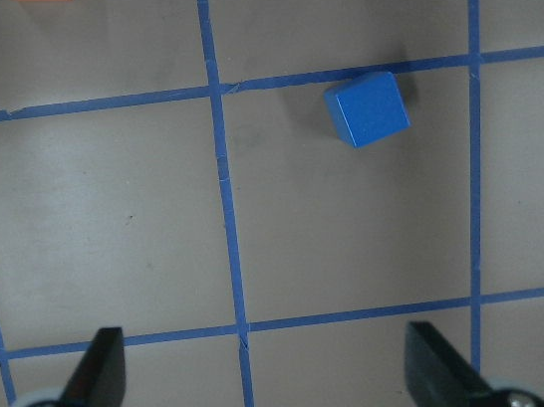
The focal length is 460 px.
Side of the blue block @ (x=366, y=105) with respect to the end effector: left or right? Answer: right
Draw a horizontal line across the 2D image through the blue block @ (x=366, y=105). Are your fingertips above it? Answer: no
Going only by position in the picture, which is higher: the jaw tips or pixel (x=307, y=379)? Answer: the jaw tips
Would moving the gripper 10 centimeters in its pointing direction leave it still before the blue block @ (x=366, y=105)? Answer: yes
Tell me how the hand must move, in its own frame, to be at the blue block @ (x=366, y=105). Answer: right by 10.0 centimeters, then up by 8.4 centimeters, then forward by 22.8 centimeters
